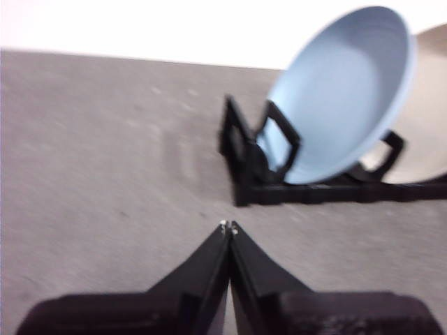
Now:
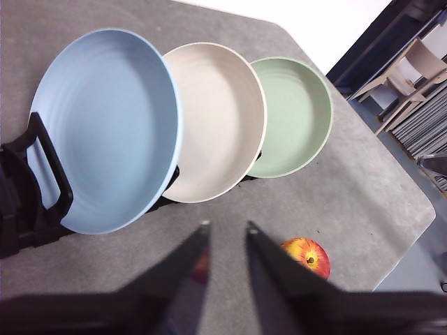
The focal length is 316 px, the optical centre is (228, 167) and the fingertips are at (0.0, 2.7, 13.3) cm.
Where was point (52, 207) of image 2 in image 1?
[277, 170]
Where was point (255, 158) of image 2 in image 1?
out of view
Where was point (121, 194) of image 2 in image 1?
[341, 149]
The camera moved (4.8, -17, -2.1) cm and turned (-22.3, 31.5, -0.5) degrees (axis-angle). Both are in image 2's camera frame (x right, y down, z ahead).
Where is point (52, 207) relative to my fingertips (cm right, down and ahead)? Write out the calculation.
In image 1: (277, 170)
Lens distortion: small
With the camera's turn undone = (277, 170) rotated by (22.3, -31.5, 0.5) degrees = (90, 32)
Disparity in y = 32 - 207 = -175 px
Pixels from centre = 32 - 167 = -135 px
Depth = (focal length * move down - pixels from centre * move ahead) / disparity = (316 * (-17) - (-135) * (-2.1)) / (-175) = (-5372 - 283.5) / (-175) = -5655.5 / (-175) = 32.3 cm
Right of the camera = (x - centre x) * depth / focal length = (52 - 228) * 32.3 / 316 = -18.0 cm
Down from the camera = (y - centre y) * depth / focal length = (207 - 167) * 32.3 / 316 = 4.1 cm
Offset = (right, down, depth) - fingertips = (-18.0, 4.1, 32.3) - (0.0, 2.7, 13.3) = (-18.0, 1.4, 19.0) cm
Between the fingers? no
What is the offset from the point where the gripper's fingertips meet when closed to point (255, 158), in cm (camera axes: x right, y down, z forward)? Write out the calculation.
In image 1: out of view, so can't triangulate
Depth by eye ≈ 35.5 cm
Right of the camera = (x - centre x) * depth / focal length = (255 - 228) * 35.5 / 316 = 3.0 cm
Down from the camera = (y - centre y) * depth / focal length = (158 - 167) * 35.5 / 316 = -1.0 cm
Offset = (right, down, depth) - fingertips = (3.0, -1.0, 35.5) - (0.0, 2.7, 13.3) = (3.0, -3.7, 22.2) cm
Between the fingers? no
